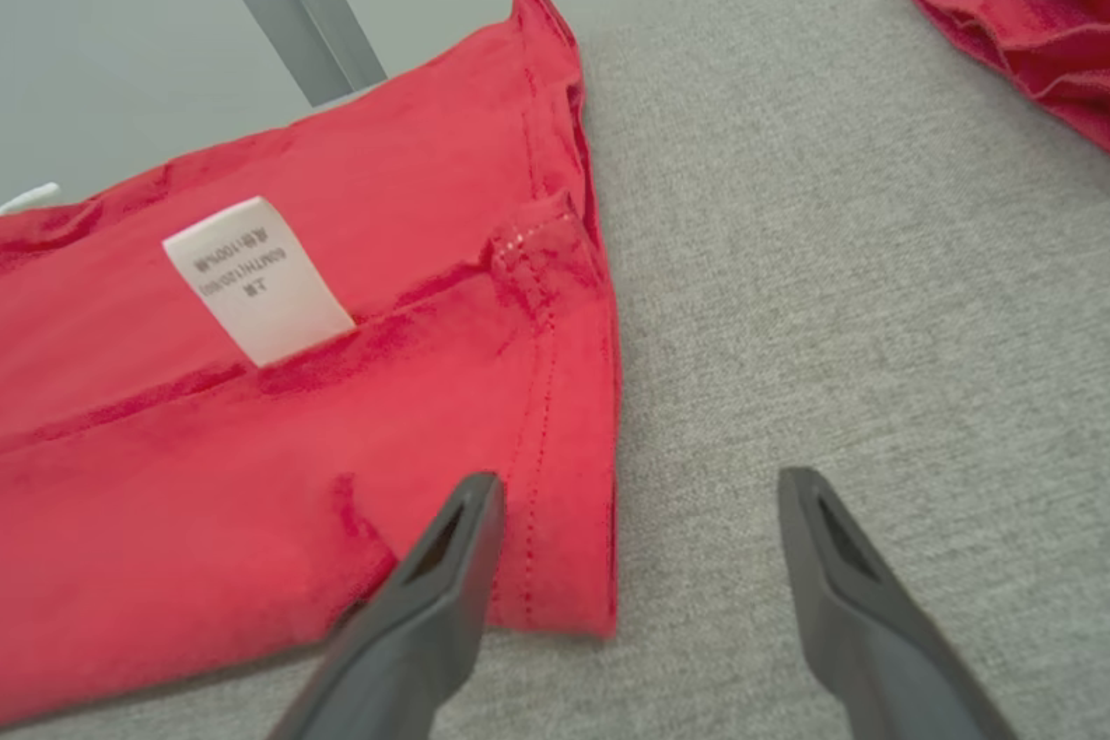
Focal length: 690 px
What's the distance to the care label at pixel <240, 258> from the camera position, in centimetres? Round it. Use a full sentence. Along the camera's viewing axis, the care label at pixel <240, 258> is 14 centimetres out.
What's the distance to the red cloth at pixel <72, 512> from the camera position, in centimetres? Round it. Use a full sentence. Along the camera's viewing axis, the red cloth at pixel <72, 512> is 17 centimetres out.
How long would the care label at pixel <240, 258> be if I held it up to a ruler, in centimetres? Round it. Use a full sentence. Measured end to end, the care label at pixel <240, 258> is approximately 3 centimetres.
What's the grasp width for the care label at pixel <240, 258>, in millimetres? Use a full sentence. A grasp on the care label at pixel <240, 258> requires a jaw opening of about 24 millimetres.
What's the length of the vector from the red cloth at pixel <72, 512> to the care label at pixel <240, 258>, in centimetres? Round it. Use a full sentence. Taking depth into account, the red cloth at pixel <72, 512> and the care label at pixel <240, 258> are 8 centimetres apart.
